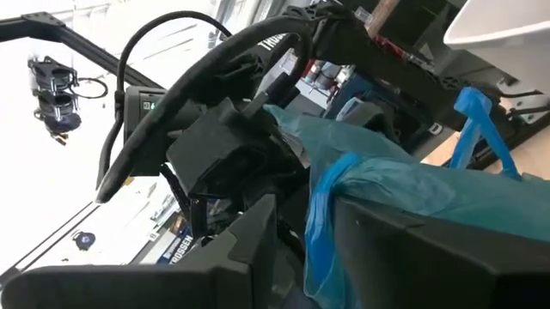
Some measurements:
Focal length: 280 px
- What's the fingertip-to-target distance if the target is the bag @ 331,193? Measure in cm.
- 1.4 centimeters
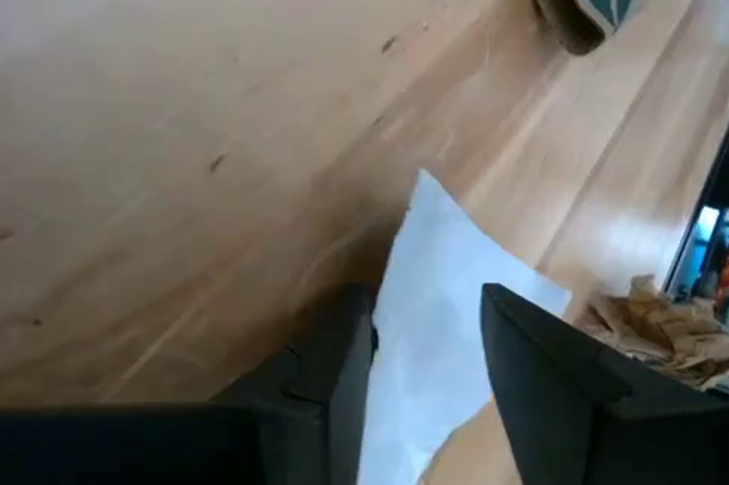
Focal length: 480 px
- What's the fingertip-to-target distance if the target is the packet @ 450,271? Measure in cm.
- 1.7 centimeters
